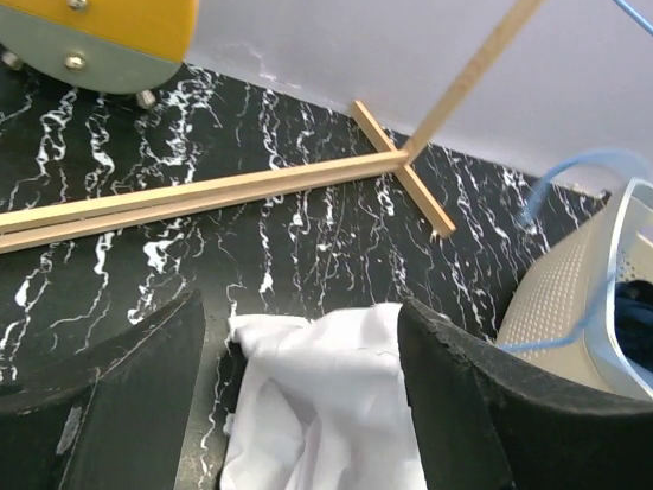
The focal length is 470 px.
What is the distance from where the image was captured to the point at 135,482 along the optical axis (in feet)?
0.29

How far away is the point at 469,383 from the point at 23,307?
1.431 feet

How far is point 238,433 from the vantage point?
40.9 centimetres

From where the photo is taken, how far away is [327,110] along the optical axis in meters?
0.77

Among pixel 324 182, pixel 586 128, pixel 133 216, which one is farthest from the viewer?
pixel 586 128

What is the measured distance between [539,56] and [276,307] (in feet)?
1.93

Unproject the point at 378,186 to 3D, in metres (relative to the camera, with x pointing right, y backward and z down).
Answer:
(0.078, -0.708, -0.088)

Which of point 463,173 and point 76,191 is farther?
point 463,173

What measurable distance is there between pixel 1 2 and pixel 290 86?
1.315ft

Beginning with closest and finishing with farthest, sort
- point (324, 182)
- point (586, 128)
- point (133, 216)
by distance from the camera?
point (133, 216), point (324, 182), point (586, 128)

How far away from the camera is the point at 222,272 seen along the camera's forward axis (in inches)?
20.07

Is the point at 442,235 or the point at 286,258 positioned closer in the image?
the point at 286,258

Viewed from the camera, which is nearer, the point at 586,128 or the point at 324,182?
the point at 324,182

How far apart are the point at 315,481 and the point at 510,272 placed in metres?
0.47

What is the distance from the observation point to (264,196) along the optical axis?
0.59 meters

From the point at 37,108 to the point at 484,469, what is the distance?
2.009 ft

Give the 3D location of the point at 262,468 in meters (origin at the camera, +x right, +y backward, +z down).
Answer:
(-0.055, -0.394, 0.191)

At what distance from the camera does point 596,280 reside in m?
0.47

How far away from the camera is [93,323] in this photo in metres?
0.42

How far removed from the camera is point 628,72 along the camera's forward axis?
782mm

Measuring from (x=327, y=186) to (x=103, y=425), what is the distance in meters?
0.60

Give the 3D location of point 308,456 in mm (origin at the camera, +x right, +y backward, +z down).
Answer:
(-16, -403, 184)

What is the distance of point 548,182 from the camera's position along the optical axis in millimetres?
912
